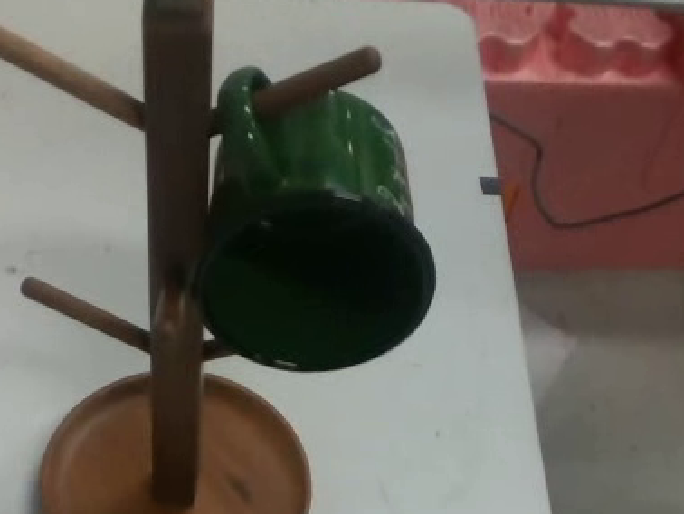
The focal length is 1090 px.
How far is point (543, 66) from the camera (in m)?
1.258
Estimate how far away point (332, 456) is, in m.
0.634
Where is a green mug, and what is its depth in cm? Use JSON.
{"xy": [315, 274], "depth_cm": 45.5}
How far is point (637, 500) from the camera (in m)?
1.288
